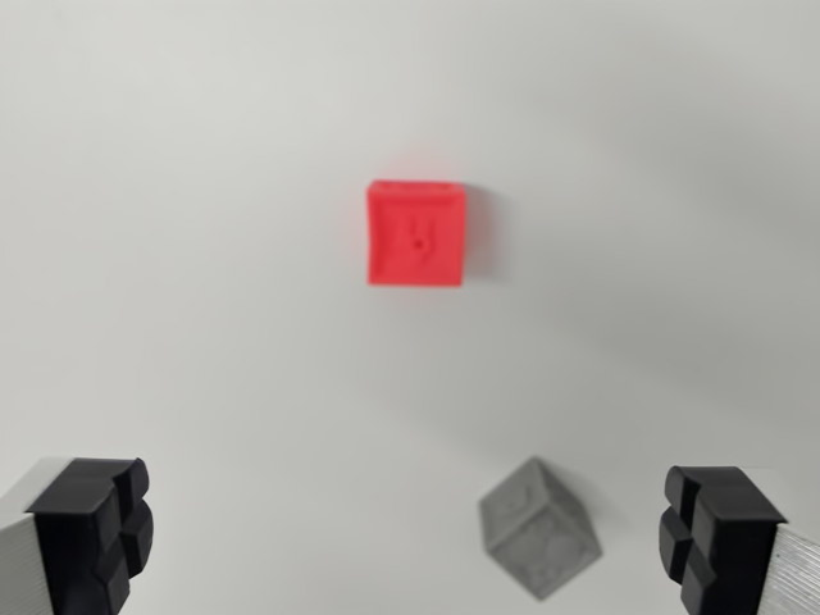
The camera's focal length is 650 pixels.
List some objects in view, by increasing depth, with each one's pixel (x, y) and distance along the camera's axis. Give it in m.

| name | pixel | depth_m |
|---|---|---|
| red cube | [417, 228] | 0.359 |
| gray cube | [534, 527] | 0.409 |

